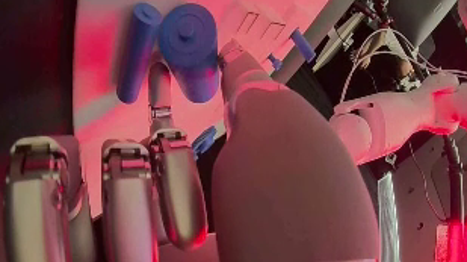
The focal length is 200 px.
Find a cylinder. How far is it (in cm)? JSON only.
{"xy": [144, 21], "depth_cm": 8.5}
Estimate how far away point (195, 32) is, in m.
0.111
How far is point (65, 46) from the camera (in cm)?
8.2
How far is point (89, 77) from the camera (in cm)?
10.1
